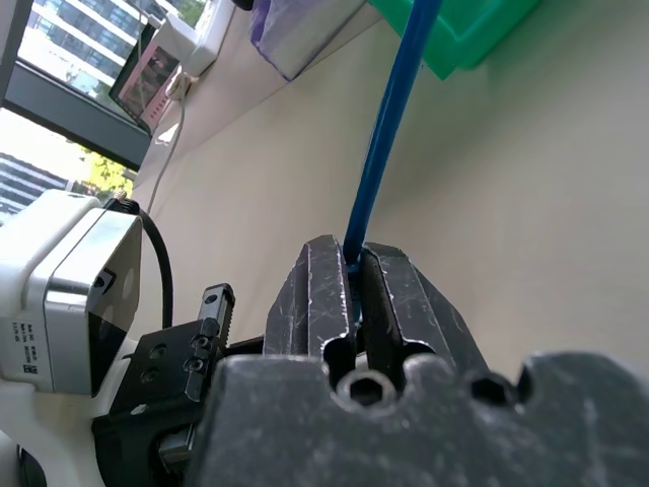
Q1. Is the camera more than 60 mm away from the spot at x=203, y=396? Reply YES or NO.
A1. YES

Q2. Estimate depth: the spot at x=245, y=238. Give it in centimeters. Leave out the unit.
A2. 28.4

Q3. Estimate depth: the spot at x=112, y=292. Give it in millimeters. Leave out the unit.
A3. 109

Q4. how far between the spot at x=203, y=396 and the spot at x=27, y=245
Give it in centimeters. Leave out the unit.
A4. 6.3

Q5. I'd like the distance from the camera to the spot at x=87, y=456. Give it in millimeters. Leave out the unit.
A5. 119

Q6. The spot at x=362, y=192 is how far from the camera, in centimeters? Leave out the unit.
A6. 8.6

